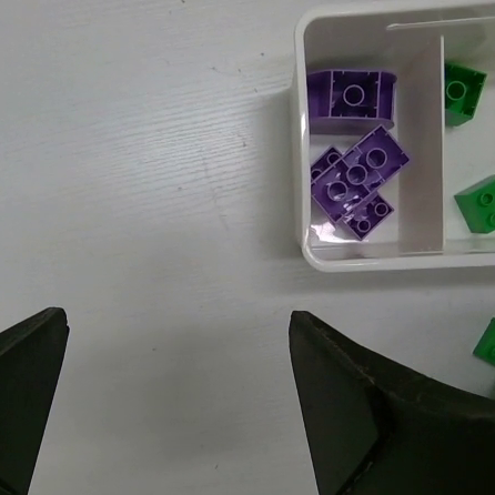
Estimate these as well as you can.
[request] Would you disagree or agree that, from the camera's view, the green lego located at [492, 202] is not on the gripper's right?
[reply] disagree
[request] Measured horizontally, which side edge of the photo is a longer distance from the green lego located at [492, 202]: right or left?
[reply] left
